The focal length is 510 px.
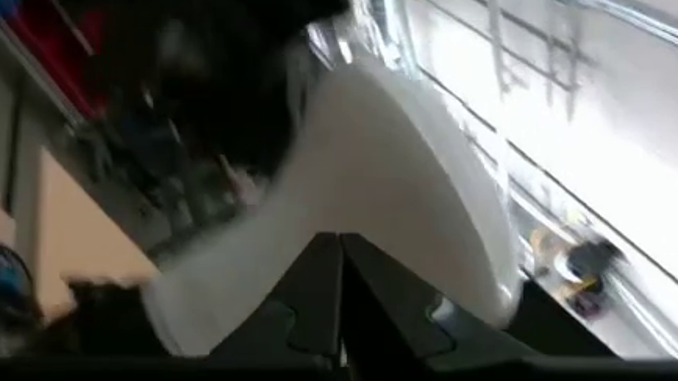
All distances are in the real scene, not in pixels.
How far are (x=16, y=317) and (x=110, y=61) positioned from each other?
502 mm

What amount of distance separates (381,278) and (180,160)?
3746mm

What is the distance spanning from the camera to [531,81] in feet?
11.28

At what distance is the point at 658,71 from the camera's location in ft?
8.45

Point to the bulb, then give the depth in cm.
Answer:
(378, 192), 13.8 cm

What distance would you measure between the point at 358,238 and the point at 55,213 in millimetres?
902

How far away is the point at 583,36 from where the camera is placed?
2.86 metres

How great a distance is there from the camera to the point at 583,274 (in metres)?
3.60

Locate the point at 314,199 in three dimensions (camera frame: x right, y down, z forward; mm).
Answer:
(-7, 2, 144)

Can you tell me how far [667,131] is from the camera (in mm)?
2707

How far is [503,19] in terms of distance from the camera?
3331mm

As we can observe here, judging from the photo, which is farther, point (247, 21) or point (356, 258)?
point (247, 21)

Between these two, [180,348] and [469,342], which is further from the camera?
[180,348]

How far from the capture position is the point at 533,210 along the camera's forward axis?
163.12 inches

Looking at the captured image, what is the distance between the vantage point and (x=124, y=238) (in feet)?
3.66

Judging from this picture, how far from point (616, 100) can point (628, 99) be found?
3.29 inches

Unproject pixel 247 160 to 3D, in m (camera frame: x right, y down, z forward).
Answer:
(-0.047, -0.016, 0.253)

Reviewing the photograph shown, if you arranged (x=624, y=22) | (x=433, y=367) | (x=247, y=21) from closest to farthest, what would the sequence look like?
(x=433, y=367), (x=247, y=21), (x=624, y=22)
